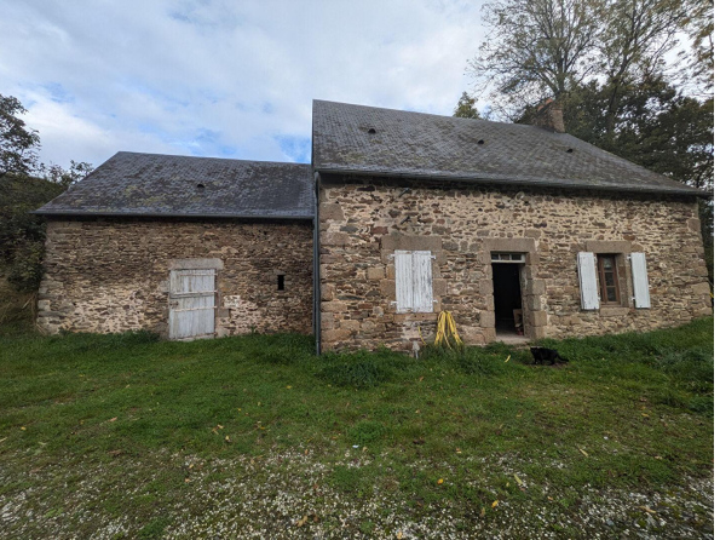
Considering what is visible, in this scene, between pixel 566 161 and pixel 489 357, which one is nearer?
pixel 489 357

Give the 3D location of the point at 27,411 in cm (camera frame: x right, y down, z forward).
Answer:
(-429, 181, 370)

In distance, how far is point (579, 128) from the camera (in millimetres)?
13172

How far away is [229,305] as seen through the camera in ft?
26.4

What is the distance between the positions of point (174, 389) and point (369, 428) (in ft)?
10.2

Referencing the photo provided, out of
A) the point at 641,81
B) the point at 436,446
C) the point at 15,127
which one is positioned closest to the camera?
the point at 436,446

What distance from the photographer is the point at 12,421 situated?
345cm

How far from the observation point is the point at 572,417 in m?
3.46

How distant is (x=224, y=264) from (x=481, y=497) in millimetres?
7736

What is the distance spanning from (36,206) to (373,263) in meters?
11.7

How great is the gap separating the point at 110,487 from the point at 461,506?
2.77 m

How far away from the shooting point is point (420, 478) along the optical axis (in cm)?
244

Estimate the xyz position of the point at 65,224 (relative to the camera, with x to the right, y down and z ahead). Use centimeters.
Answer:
(-760, -118, 744)

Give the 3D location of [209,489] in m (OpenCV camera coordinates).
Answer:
(-1.20, 1.74, 2.32)

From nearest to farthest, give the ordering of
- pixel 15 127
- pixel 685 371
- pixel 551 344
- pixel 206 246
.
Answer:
pixel 685 371 < pixel 551 344 < pixel 206 246 < pixel 15 127

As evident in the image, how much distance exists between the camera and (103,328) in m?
7.42

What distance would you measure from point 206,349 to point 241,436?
13.9ft

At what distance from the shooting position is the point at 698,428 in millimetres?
3225

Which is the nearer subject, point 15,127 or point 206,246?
point 206,246

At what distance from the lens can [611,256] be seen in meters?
7.19

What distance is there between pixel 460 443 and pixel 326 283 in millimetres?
3435

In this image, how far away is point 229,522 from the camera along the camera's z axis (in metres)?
2.01

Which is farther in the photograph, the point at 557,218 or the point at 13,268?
the point at 13,268
